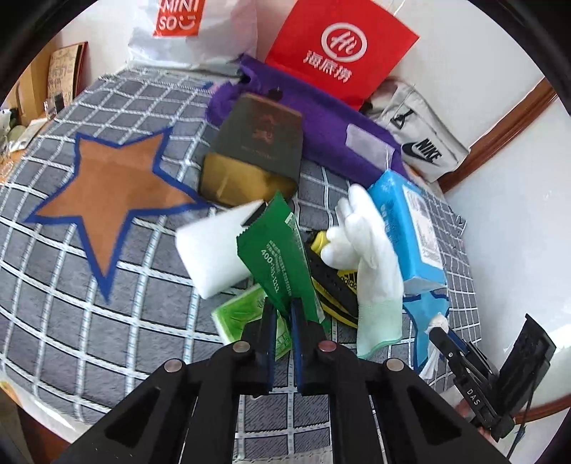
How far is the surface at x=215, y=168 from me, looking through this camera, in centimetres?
15.9 centimetres.

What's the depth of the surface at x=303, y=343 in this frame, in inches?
3.2 inches.

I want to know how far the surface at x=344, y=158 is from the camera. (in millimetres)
270 millimetres.

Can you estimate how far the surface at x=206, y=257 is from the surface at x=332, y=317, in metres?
0.129 metres.

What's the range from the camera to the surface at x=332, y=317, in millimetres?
198 millimetres.

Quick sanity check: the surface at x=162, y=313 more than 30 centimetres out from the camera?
No.

